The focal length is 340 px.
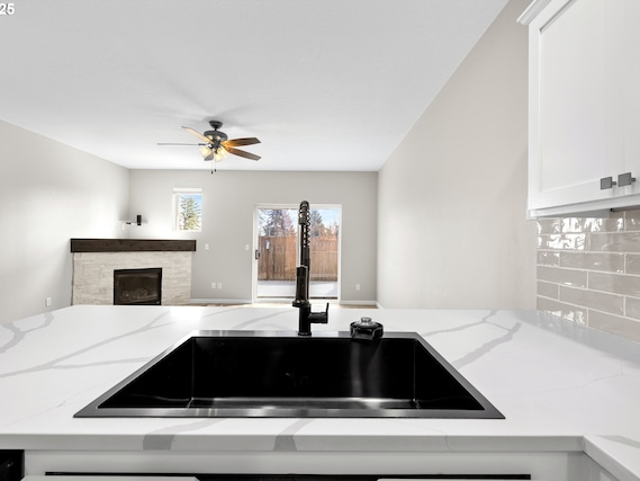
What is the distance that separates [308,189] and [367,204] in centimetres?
120

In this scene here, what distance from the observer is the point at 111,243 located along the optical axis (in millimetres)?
5513

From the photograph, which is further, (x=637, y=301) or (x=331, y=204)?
(x=331, y=204)

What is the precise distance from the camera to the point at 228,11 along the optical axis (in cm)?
212

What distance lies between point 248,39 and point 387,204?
3.68 metres

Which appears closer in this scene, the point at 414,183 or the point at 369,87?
the point at 369,87

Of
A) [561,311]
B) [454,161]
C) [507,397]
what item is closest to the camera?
[507,397]

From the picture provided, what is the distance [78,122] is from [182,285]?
10.6 ft

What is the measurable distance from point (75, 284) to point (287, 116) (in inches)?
167

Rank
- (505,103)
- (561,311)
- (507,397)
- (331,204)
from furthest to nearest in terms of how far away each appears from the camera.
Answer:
(331,204)
(505,103)
(561,311)
(507,397)

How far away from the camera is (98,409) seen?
0.58 m

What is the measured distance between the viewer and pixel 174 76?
2.97 meters

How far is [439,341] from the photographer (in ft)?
3.30

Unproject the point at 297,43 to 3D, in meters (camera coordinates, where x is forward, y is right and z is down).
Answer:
(2.44, -0.16, -1.42)

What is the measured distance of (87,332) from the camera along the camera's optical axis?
3.54 feet

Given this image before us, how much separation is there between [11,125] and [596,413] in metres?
5.88

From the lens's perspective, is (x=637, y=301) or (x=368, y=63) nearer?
(x=637, y=301)

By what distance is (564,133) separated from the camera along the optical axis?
3.23 feet

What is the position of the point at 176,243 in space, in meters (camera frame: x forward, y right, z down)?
(6.37, -2.69, 0.06)

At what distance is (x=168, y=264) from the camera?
6258 mm

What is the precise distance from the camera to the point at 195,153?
18.1 feet

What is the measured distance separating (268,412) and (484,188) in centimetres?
205

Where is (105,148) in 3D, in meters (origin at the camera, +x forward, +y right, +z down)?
(5.34, -3.36, -1.44)
